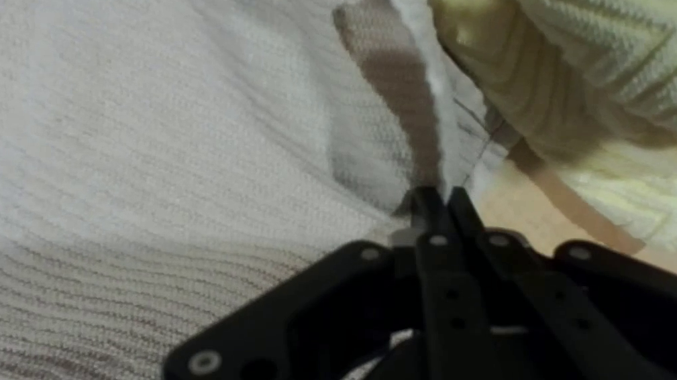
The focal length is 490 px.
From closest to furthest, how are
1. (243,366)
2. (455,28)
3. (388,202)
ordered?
1. (243,366)
2. (455,28)
3. (388,202)

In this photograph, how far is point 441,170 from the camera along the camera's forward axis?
18.7cm

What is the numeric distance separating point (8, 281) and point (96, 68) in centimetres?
8.7

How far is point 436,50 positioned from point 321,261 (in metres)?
0.098

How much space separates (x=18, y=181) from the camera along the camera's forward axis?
18.6 cm

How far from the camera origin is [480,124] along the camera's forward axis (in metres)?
0.209

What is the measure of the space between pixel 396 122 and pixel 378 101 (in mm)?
11

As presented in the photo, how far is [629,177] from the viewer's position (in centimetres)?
20.7

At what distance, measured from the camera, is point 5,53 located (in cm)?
17.8

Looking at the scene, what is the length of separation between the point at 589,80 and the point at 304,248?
123 millimetres

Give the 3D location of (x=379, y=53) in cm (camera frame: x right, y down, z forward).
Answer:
(1.6, -5.3, 18.8)

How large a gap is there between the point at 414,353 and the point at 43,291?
16.3cm

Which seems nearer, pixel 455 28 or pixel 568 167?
pixel 455 28

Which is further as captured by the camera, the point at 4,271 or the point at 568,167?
the point at 568,167

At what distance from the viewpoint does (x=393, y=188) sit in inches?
7.73

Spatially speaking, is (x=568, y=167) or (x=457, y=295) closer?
(x=457, y=295)

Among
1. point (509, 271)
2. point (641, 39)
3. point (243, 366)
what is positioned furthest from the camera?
point (641, 39)

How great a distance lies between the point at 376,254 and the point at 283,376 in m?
0.041

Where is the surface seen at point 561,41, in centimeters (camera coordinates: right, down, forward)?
(7.3, -4.9, 15.8)

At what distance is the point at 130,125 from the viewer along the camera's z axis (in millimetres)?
188

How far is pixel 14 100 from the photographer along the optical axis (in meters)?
0.181

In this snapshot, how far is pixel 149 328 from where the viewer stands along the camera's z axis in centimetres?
19.6

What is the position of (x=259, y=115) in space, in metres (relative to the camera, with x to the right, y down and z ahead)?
(-0.031, -0.029, 0.193)
